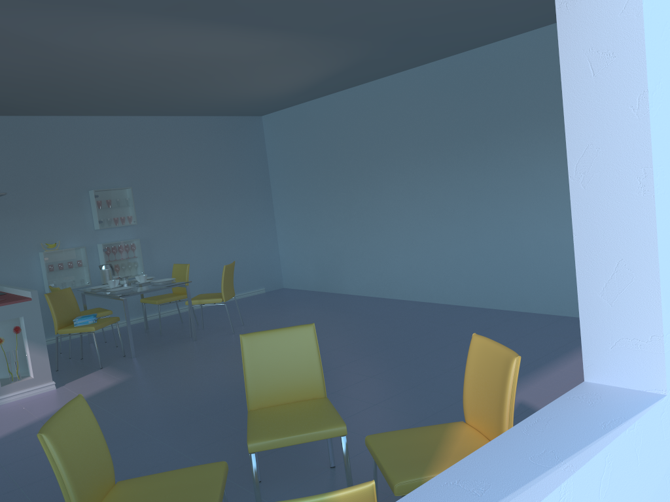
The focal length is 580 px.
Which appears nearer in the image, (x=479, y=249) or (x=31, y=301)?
(x=31, y=301)

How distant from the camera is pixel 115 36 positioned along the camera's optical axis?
3.93 m

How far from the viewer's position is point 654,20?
1.33m

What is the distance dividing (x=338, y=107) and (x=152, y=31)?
3413 millimetres

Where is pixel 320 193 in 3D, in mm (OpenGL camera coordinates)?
(-190, 747, -7487)

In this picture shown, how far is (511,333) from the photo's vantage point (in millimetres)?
4668

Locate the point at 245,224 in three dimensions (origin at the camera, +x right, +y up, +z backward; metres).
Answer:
(-1.25, 0.37, -8.10)

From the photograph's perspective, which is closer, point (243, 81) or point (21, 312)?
point (21, 312)

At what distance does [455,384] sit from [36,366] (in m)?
3.21

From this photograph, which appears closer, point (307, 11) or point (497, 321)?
point (307, 11)

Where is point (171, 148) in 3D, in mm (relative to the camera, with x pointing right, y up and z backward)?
(-2076, 1311, -7379)

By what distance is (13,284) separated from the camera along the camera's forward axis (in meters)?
6.19

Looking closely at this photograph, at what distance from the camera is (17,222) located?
622 cm

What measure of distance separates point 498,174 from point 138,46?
3.27 m

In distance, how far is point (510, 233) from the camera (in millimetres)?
5329

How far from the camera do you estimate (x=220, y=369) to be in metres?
4.62

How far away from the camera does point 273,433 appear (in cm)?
226

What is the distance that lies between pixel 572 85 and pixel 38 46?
3747 millimetres

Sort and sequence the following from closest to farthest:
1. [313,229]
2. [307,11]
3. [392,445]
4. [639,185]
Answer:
[639,185] → [392,445] → [307,11] → [313,229]

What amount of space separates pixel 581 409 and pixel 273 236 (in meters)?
7.23

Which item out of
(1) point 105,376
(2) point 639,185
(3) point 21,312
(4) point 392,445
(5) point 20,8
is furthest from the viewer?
(1) point 105,376

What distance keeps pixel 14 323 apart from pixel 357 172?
389 centimetres

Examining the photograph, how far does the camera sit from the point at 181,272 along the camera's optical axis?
256 inches
